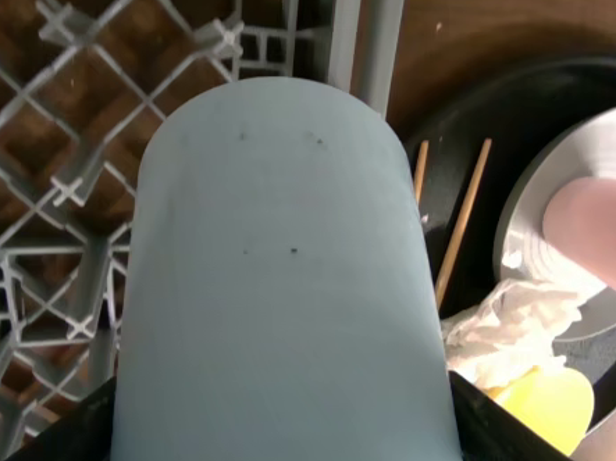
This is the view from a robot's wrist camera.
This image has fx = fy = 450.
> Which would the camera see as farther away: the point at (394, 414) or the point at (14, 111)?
point at (14, 111)
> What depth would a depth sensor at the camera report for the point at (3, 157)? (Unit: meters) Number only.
0.217
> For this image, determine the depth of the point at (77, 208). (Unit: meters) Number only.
0.234
